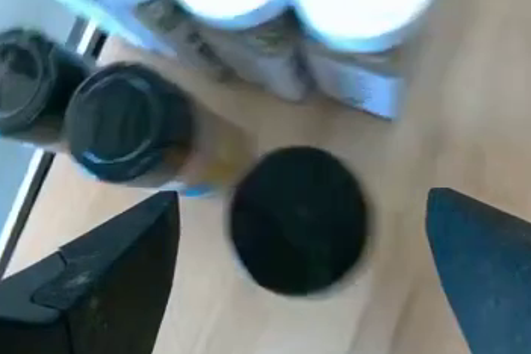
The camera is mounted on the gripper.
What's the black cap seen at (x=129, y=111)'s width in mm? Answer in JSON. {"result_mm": 41}
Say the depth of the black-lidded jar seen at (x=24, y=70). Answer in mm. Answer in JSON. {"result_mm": 178}
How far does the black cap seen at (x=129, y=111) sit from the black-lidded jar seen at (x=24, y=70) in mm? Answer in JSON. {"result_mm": 49}
